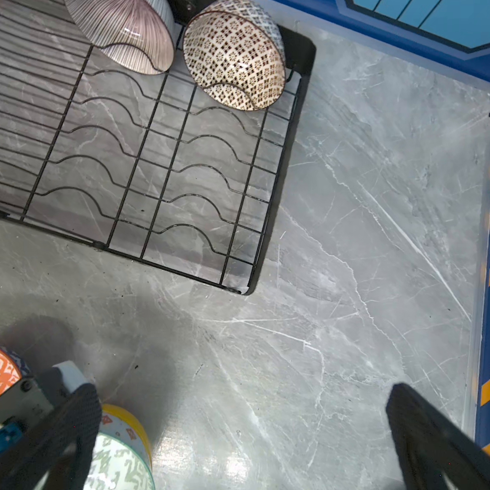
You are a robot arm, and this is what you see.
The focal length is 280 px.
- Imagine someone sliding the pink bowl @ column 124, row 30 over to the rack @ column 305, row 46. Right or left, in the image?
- Right
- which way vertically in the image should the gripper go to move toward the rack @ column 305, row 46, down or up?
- Up
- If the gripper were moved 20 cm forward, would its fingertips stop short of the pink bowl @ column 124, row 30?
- Yes
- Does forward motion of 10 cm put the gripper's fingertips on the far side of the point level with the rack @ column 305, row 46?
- No
